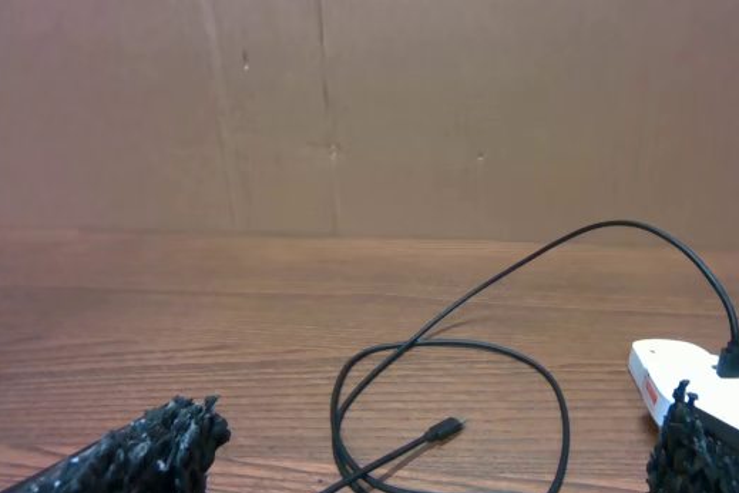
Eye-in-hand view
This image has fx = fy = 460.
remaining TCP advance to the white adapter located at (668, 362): 20 cm.
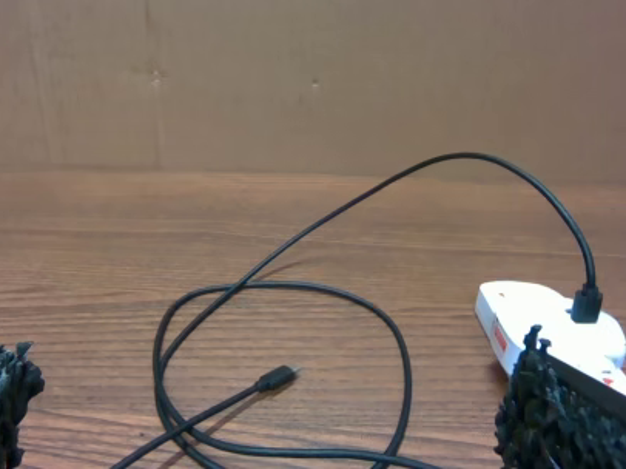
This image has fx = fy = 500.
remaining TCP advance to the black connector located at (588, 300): 17 cm.
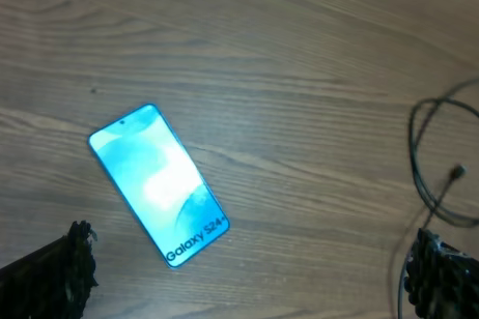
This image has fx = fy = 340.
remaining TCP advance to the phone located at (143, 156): 22 cm.
